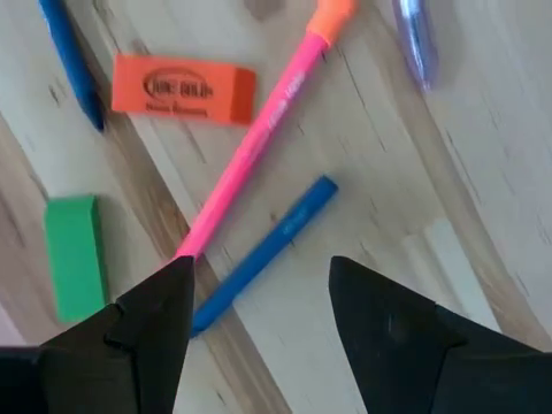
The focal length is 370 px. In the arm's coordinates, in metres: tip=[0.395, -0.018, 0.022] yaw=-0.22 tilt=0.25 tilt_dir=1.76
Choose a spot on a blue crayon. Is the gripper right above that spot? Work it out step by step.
Blue crayon: pixel (260, 253)
Where the gripper would land: (270, 252)
Offset right in the picture ≈ -0.004 m
Offset up in the picture ≈ 0.000 m
Picture right, in the arm's axes = (cos(yaw), sin(yaw)) = (cos(-0.22), sin(-0.22)) = (0.976, -0.218)
Picture up, in the arm's axes = (-sin(yaw), cos(yaw)) = (0.218, 0.976)
Move = offset right · picture right + offset up · picture up = -0.004 · (0.976, -0.218) + 0.000 · (0.218, 0.976) = (-0.004, 0.001) m
Goal = tip + move = (0.395, -0.018) + (-0.004, 0.001) = (0.391, -0.017) m
Distance to move = √((-0.004)² + 0.001²) = 0.004 m
Lined up (within 0.02 m)? 0.004 < 0.02, so yes
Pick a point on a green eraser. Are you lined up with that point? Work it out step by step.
Green eraser: pixel (76, 255)
Where the gripper would land: (270, 252)
Offset right in the picture ≈ -0.075 m
Offset up in the picture ≈ -0.002 m
Picture right, in the arm's axes = (cos(yaw), sin(yaw)) = (cos(-0.22), sin(-0.22)) = (0.976, -0.218)
Picture up, in the arm's axes = (-sin(yaw), cos(yaw)) = (0.218, 0.976)
Move = offset right · picture right + offset up · picture up = -0.075 · (0.976, -0.218) + (-0.002) · (0.218, 0.976) = (-0.074, 0.014) m
Goal = tip + move = (0.395, -0.018) + (-0.074, 0.014) = (0.321, -0.004) m
Distance to move = √((-0.074)² + 0.014²) = 0.075 m
Lined up (within 0.02 m)? 0.075 ≥ 0.02, so no
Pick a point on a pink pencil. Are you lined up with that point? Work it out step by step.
Pink pencil: pixel (255, 127)
Where the gripper would land: (270, 252)
Offset right in the picture ≈ -0.005 m
Offset up in the picture ≈ 0.046 m
Picture right, in the arm's axes = (cos(yaw), sin(yaw)) = (cos(-0.22), sin(-0.22)) = (0.976, -0.218)
Picture up, in the arm's axes = (-sin(yaw), cos(yaw)) = (0.218, 0.976)
Move = offset right · picture right + offset up · picture up = -0.005 · (0.976, -0.218) + 0.046 · (0.218, 0.976) = (0.005, 0.046) m
Goal = tip + move = (0.395, -0.018) + (0.005, 0.046) = (0.400, 0.028) m
Distance to move = √(0.005² + 0.046²) = 0.046 m
Lined up (within 0.02 m)? 0.046 ≥ 0.02, so no
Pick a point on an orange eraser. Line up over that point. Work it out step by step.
Orange eraser: pixel (183, 89)
Where the gripper would land: (270, 252)
Offset right in the picture ≈ -0.031 m
Offset up in the picture ≈ 0.060 m
Picture right, in the arm's axes = (cos(yaw), sin(yaw)) = (cos(-0.22), sin(-0.22)) = (0.976, -0.218)
Picture up, in the arm's axes = (-sin(yaw), cos(yaw)) = (0.218, 0.976)
Move = offset right · picture right + offset up · picture up = -0.031 · (0.976, -0.218) + 0.060 · (0.218, 0.976) = (-0.017, 0.065) m
Goal = tip + move = (0.395, -0.018) + (-0.017, 0.065) = (0.378, 0.047) m
Distance to move = √((-0.017)² + 0.065²) = 0.067 m
Lined up before moving (within 0.02 m)? 0.067 ≥ 0.02, so no
